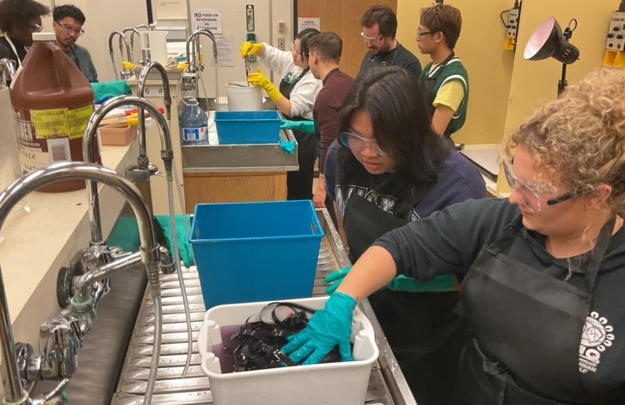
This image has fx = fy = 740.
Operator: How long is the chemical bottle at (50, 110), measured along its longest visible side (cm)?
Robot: 30 cm
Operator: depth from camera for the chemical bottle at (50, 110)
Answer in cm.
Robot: 136 cm
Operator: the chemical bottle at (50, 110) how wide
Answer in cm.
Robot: 15 cm
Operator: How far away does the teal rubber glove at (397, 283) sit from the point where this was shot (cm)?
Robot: 183 cm
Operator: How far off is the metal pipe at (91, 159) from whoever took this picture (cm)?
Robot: 130 cm
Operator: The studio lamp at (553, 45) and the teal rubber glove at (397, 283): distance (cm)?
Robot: 127 cm
